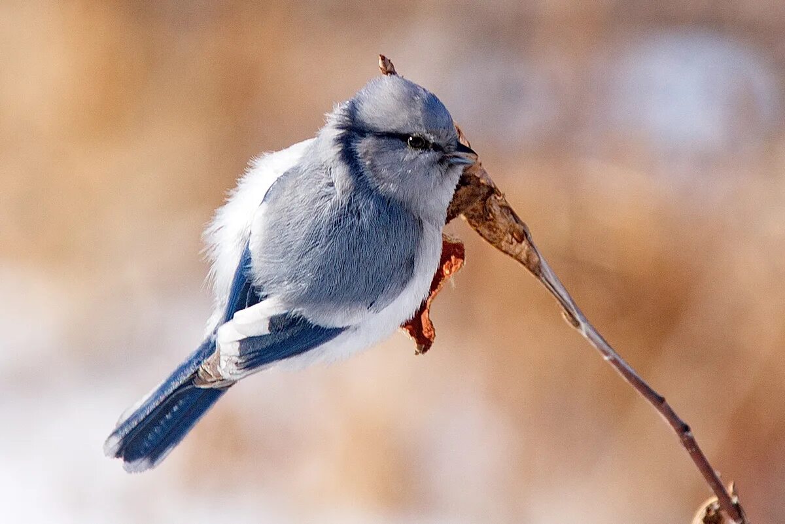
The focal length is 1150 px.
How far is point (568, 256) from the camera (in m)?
0.392
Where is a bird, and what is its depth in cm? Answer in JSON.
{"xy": [314, 255], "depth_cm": 27.2}
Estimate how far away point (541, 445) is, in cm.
39.0
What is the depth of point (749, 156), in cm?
39.6
